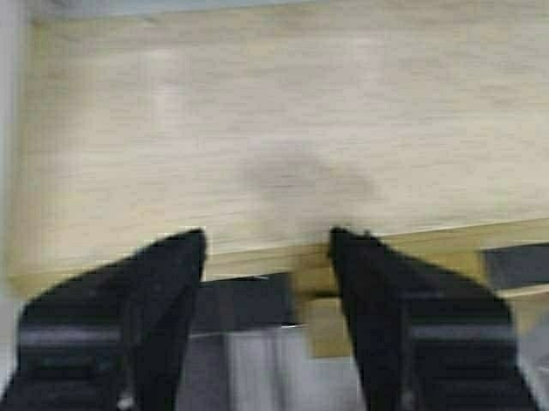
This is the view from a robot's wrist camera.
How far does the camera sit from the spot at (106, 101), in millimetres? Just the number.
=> 873
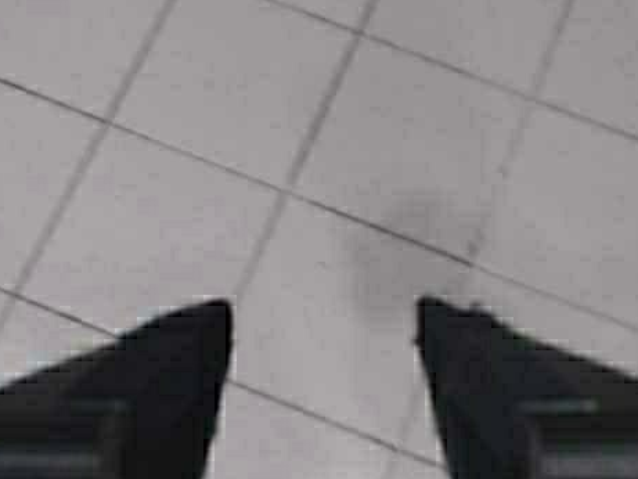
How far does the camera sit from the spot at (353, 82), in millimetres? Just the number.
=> 1360
